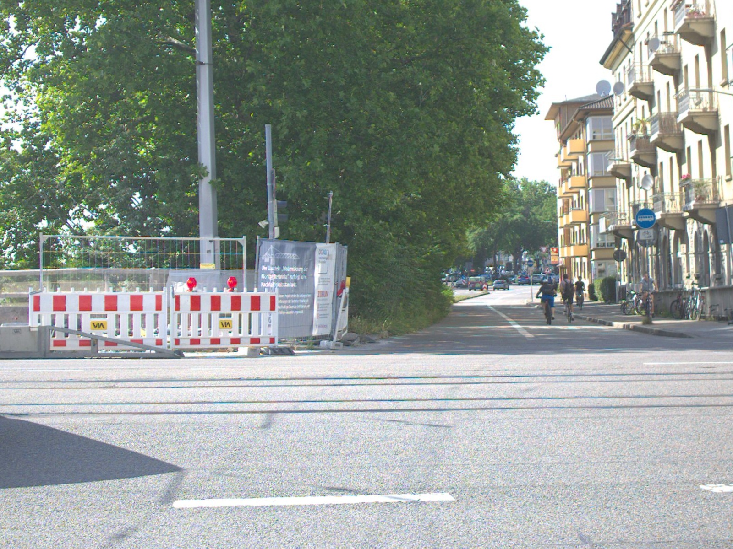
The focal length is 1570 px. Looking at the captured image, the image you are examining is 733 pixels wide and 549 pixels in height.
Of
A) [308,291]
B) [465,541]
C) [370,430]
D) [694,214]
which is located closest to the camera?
[465,541]

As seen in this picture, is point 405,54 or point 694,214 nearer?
point 405,54

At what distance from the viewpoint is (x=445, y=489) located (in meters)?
9.50

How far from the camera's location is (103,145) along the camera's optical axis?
35.1 meters

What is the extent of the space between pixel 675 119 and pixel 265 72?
36749 mm

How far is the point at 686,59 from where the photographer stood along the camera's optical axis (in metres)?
67.9

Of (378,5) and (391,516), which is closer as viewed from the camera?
(391,516)

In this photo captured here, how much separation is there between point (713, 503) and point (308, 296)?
62.3 ft

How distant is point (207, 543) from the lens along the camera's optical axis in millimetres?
7987

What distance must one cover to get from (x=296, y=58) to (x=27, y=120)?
8428 mm

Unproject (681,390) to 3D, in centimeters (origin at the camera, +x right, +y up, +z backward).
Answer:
(305, -112, -1524)

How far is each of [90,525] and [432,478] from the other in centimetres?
243

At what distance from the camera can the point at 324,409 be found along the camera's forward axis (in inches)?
542

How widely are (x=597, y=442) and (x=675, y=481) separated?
5.88 ft

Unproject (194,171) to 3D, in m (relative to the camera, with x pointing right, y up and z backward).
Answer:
(-3.80, 2.26, -34.69)

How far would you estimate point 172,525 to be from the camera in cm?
846

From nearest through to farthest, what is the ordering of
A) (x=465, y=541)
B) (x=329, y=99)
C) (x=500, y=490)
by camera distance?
(x=465, y=541)
(x=500, y=490)
(x=329, y=99)

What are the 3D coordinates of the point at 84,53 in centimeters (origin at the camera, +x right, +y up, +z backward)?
(-614, 477, -3403)

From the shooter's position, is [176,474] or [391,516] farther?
[176,474]

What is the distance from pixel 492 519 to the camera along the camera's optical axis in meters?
8.56

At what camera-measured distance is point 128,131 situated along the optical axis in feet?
130

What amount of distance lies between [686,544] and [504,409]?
5.86m

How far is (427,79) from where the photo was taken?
37361 mm
